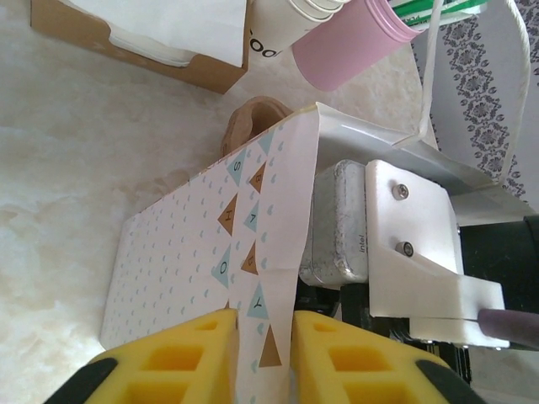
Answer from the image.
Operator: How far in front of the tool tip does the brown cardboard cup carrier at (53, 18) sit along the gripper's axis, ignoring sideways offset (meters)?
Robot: ~0.269 meters
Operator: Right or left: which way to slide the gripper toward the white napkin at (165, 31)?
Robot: Left
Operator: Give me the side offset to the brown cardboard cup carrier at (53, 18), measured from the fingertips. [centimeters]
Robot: 19.3 centimeters left
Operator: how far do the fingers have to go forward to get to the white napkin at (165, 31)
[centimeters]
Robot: ~31.2 centimeters
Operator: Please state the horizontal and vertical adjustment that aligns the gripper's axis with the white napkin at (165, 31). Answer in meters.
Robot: 0.104 meters left and 0.084 meters up
